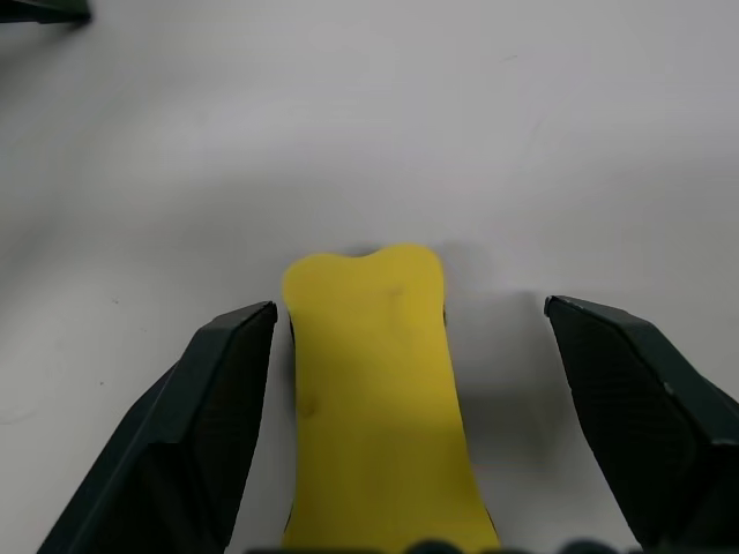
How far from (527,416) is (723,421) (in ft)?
0.146

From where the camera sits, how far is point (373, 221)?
4.92 inches

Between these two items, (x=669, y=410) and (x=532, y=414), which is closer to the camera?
(x=669, y=410)

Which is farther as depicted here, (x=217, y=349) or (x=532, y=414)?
(x=532, y=414)

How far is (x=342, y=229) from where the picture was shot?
125mm

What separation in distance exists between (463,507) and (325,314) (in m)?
0.047

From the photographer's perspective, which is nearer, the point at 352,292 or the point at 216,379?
the point at 216,379

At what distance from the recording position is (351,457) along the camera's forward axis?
86 millimetres

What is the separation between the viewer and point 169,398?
63 mm

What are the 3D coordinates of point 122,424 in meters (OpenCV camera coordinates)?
(-0.032, 0.020, 0.061)

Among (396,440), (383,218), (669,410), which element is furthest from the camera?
(383,218)

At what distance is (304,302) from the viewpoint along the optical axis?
4.05 inches

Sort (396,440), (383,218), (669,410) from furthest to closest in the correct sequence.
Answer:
1. (383,218)
2. (396,440)
3. (669,410)

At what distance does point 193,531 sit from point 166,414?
1.9 cm

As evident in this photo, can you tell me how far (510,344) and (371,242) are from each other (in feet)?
0.144

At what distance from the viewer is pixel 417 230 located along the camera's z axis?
0.123m

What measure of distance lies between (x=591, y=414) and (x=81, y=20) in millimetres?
214

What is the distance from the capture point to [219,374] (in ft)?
0.224

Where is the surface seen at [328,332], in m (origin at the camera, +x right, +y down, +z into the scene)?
(-0.008, 0.012, 0.099)

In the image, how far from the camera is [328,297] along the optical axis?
0.103 meters

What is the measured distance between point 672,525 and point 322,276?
77 mm

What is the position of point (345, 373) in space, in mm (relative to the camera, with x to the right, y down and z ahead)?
(-4, 20, 94)

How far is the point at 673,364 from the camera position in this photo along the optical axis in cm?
6.7
